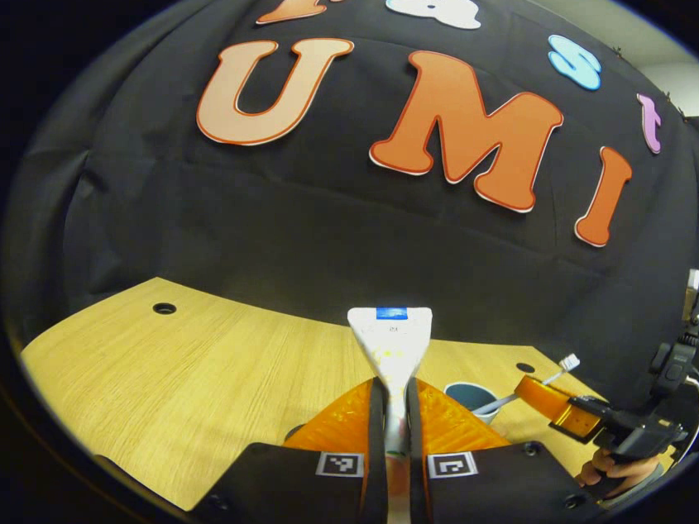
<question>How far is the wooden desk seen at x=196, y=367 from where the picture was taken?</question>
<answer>39.5 cm</answer>
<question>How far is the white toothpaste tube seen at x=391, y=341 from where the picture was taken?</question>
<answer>12.9 cm</answer>
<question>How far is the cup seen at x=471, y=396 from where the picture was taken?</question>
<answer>36.5 cm</answer>
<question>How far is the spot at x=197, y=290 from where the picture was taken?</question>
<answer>63.7 cm</answer>
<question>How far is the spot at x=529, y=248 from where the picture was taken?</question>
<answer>50.6 cm</answer>
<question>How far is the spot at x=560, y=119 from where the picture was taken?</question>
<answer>37.7 cm</answer>
